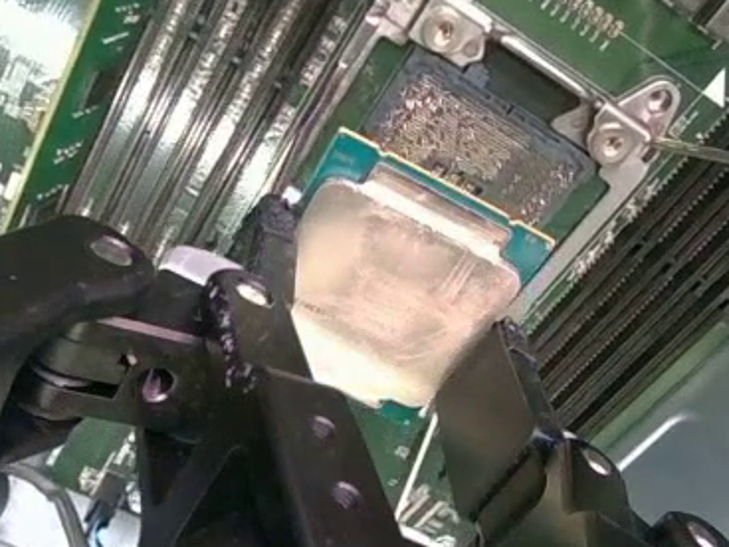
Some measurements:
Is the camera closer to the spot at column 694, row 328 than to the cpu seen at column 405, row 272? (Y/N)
N

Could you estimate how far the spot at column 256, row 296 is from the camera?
Depth: 113 millimetres.

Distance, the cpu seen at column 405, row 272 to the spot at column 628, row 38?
My estimate is 77 millimetres.

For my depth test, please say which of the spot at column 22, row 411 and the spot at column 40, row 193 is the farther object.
The spot at column 40, row 193 is deeper.

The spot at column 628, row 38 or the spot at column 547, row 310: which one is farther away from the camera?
The spot at column 547, row 310.

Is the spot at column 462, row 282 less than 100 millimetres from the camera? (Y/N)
N

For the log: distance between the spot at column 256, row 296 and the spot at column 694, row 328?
I get 143 millimetres.

